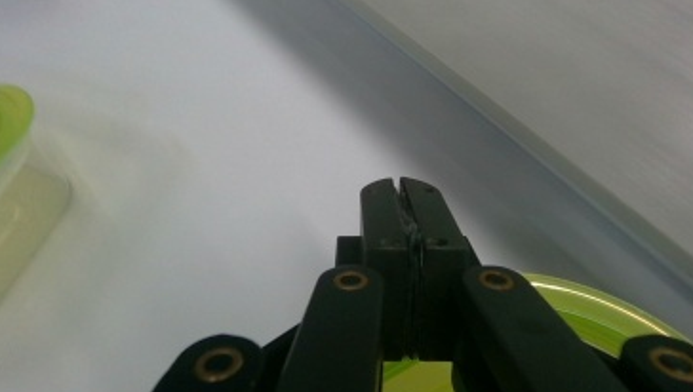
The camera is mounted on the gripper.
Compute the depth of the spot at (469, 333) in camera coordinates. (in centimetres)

approx. 7.1 cm

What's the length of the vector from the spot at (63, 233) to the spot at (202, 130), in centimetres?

approx. 7.4 cm

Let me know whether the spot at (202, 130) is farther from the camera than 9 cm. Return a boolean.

true

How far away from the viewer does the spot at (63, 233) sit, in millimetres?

approx. 184 mm

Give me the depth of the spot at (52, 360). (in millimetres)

approx. 162 mm

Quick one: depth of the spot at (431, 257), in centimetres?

approx. 7.8 cm

